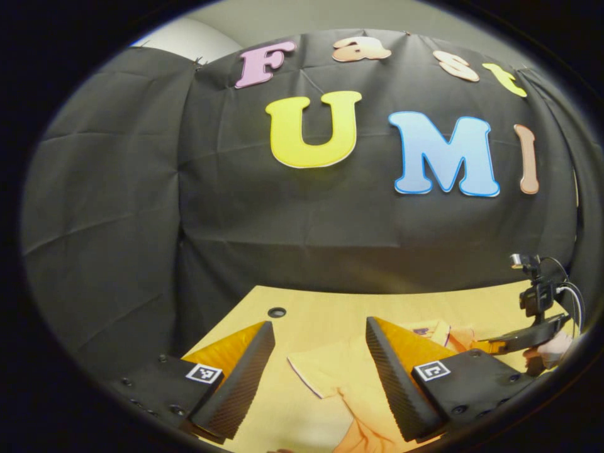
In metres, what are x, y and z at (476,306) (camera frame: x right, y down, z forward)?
(0.567, 0.300, 0.419)

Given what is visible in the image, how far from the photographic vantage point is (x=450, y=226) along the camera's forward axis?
528mm

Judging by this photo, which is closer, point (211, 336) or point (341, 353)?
point (341, 353)

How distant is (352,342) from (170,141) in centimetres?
127.6

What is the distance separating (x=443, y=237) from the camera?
54.3 cm

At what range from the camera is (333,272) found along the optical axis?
671 mm

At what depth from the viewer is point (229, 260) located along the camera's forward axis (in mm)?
785

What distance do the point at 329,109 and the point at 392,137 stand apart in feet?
0.911

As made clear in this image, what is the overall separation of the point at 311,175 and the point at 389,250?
384mm

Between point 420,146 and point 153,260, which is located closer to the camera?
point 420,146

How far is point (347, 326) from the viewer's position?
482 mm

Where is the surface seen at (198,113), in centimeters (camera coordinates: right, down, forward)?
(-58.9, -70.6, 83.7)

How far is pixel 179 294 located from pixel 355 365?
0.902 metres

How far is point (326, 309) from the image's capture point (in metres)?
0.574

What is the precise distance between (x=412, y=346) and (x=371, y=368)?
14.17 inches

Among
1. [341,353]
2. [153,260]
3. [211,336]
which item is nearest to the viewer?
[341,353]

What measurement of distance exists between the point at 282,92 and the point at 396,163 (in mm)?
620

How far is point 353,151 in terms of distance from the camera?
24.74 inches

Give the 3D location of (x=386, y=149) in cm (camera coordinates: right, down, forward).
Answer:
(28.0, -29.9, 59.1)

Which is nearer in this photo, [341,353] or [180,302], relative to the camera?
[341,353]

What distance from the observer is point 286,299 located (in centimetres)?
64.0

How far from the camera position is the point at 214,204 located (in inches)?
31.75

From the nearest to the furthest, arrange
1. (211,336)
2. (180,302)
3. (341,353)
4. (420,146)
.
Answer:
1. (341,353)
2. (211,336)
3. (420,146)
4. (180,302)
